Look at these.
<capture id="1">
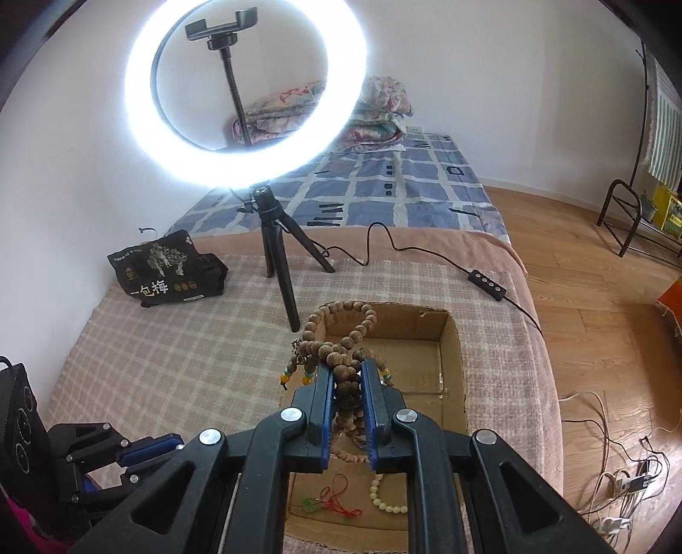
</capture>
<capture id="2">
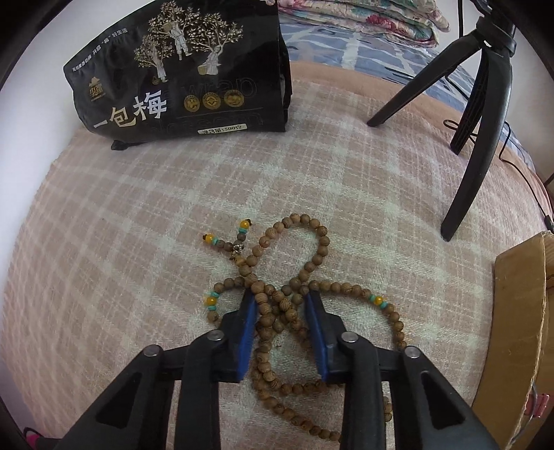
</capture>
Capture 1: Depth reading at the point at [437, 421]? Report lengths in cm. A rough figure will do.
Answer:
~26 centimeters
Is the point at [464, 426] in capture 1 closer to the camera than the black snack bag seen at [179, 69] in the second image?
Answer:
no
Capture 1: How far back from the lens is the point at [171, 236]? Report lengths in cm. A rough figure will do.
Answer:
~35 centimeters
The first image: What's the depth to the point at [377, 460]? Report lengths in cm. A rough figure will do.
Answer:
~7 centimeters
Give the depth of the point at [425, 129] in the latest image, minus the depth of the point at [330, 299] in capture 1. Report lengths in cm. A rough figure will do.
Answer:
-23 centimeters
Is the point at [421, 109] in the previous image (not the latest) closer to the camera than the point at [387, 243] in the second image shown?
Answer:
no
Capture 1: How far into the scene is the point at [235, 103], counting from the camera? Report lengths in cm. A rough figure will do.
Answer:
~20 centimeters
